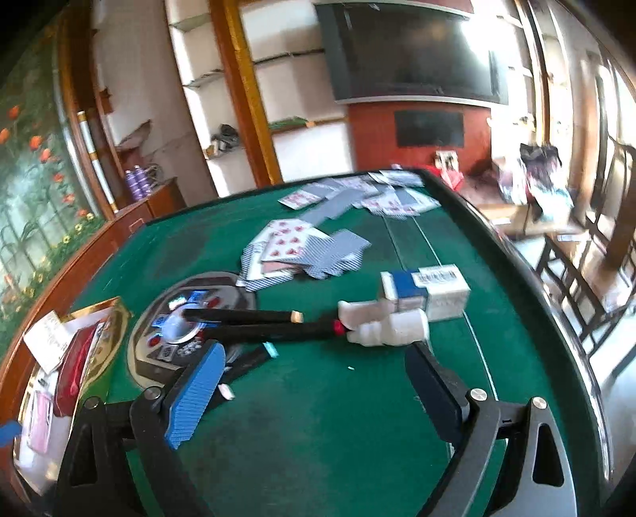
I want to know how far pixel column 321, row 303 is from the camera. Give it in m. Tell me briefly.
The camera sees pixel column 321, row 303 at a depth of 0.25 m.
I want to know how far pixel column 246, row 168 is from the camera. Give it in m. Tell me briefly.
The camera sees pixel column 246, row 168 at a depth of 1.41 m.
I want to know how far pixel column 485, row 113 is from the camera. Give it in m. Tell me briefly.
The camera sees pixel column 485, row 113 at a depth of 1.11 m.
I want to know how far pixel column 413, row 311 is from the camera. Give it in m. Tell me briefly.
The camera sees pixel column 413, row 311 at a depth of 0.19 m.
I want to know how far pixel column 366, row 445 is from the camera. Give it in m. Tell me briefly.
The camera sees pixel column 366, row 445 at a depth of 0.14 m.
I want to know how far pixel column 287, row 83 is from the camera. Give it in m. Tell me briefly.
The camera sees pixel column 287, row 83 at a depth of 1.12 m.
